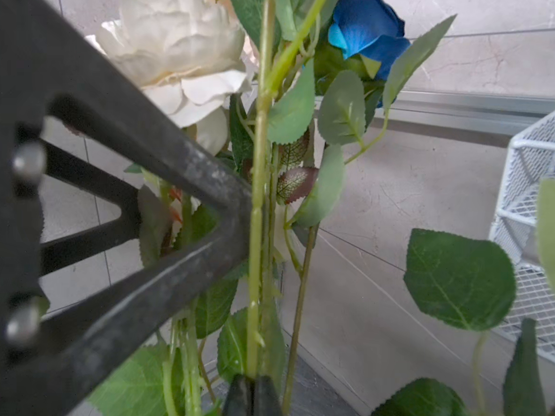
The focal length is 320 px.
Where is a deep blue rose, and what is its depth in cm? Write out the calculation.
Location: (367, 34)
Opposite edges: (349, 57), (388, 5)
Size in pixels = √((388 − 349)² + (57 − 5)²) = 65 px
Physical size ≈ 3.6 cm
Depth = focal length × physical size / size in pixels = 320 × 3.6 / 65 = 17.7 cm
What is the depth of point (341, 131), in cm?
15.8
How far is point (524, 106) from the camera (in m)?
0.271
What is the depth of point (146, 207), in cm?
13.9
